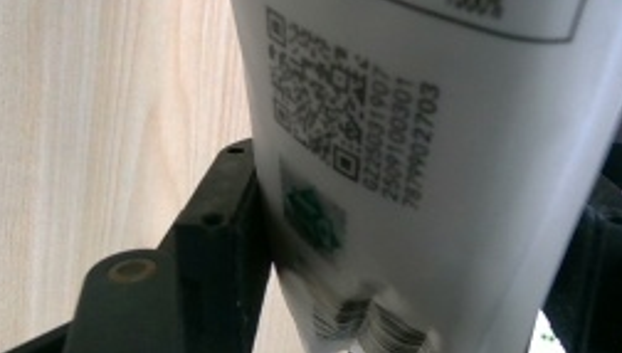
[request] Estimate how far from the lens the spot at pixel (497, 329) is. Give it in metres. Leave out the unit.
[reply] 0.071
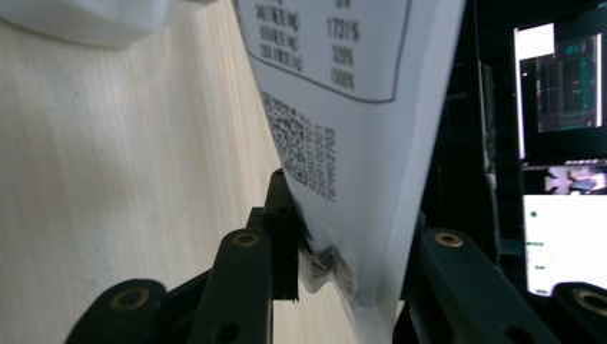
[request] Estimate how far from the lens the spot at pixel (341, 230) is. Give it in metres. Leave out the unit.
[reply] 0.071
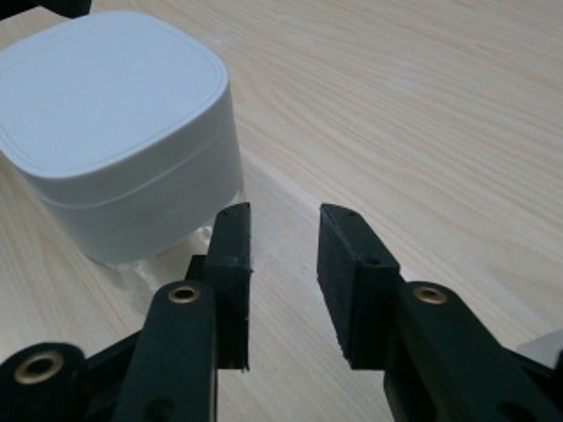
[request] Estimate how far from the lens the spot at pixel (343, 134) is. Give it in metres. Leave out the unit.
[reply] 0.270
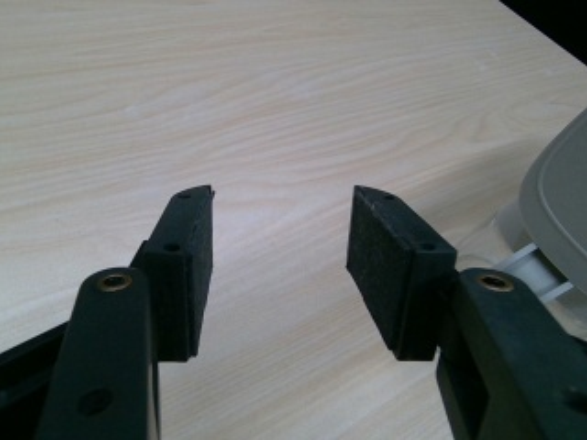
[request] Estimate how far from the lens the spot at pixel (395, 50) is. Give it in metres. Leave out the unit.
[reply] 0.436
